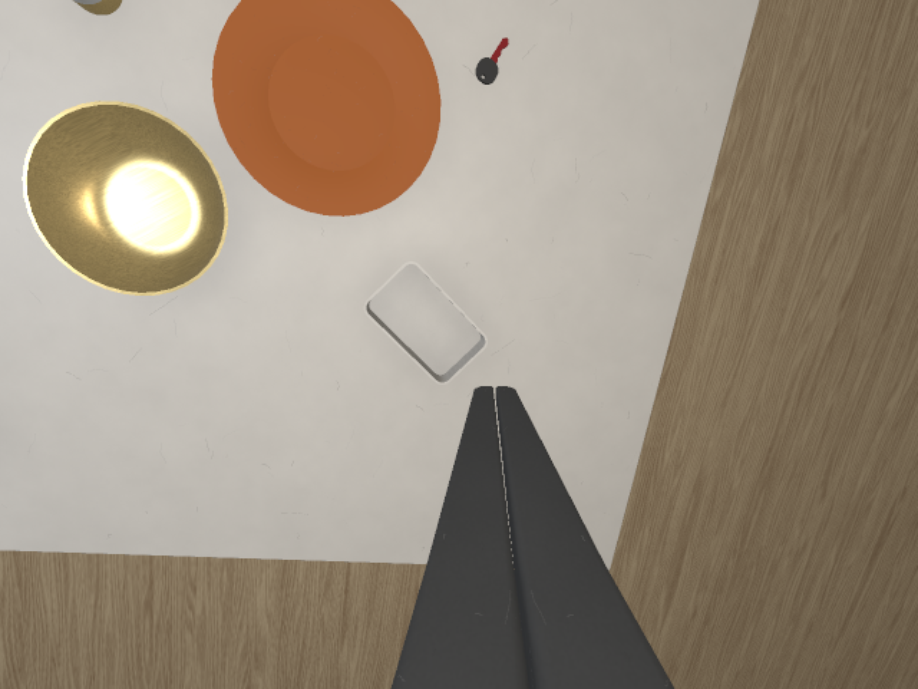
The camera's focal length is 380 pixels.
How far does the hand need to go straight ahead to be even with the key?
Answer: 36.5 cm
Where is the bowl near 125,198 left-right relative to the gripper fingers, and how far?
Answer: left 33.6 cm
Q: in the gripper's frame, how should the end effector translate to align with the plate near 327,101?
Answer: left 14.4 cm, then up 10.3 cm
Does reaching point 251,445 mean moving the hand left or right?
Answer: left
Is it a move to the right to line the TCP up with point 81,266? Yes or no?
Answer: no
